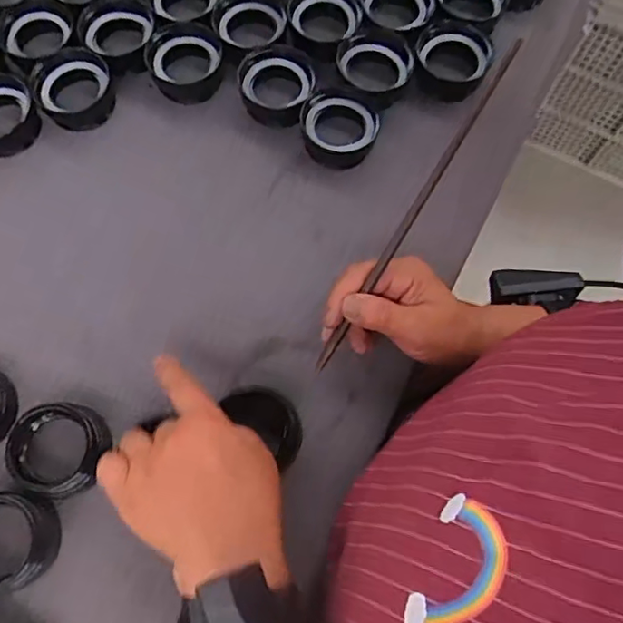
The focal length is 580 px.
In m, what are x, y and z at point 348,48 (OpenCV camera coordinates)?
(0.033, -0.234, 0.519)

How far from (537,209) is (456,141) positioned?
1.013 m

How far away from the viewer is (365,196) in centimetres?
50.9

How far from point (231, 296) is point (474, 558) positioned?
0.298 meters

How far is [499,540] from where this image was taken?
0.247 m

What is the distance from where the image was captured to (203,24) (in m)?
0.538

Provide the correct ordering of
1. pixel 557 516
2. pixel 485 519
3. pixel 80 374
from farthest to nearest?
pixel 80 374, pixel 485 519, pixel 557 516

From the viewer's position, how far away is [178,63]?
1.809ft

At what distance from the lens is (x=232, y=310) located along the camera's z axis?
1.575 feet

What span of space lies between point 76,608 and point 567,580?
0.335m

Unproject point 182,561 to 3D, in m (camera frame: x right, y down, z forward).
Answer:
(-0.072, 0.139, 0.321)

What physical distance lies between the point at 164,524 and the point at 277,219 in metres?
0.275

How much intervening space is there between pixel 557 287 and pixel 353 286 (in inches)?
7.47

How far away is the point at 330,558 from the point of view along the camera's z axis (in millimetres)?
361

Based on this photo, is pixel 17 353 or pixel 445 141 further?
pixel 445 141

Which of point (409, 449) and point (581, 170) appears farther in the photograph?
point (581, 170)

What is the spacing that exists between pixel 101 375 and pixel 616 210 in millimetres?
1164

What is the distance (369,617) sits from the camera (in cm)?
26.9

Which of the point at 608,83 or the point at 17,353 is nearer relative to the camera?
the point at 17,353

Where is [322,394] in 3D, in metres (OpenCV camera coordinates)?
(0.008, 0.063, 0.444)

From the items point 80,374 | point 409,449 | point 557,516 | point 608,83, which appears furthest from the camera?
point 608,83

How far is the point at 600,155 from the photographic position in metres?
1.191

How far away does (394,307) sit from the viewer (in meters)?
0.393
